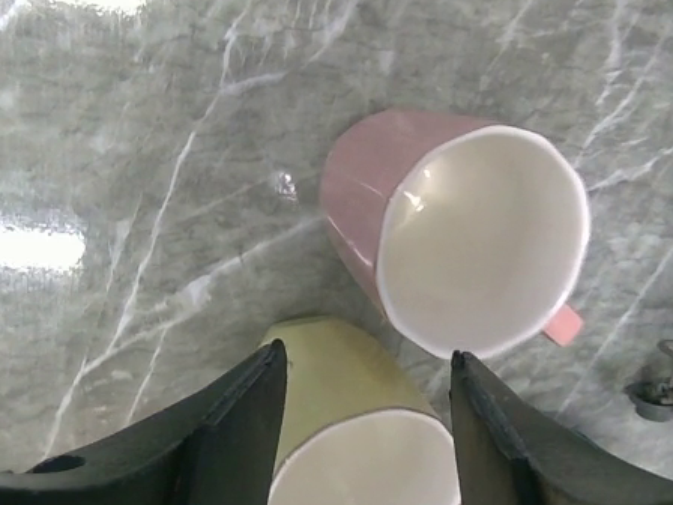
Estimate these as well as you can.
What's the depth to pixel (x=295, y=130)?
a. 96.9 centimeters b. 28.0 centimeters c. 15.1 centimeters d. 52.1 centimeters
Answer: b
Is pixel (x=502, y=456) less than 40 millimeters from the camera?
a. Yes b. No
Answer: b
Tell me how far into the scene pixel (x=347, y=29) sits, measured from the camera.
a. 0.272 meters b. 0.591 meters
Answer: a
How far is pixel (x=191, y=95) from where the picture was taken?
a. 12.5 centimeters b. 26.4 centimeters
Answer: b
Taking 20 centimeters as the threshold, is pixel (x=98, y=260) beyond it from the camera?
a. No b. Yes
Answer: b
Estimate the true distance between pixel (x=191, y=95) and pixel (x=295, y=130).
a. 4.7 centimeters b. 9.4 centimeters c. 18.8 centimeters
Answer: a
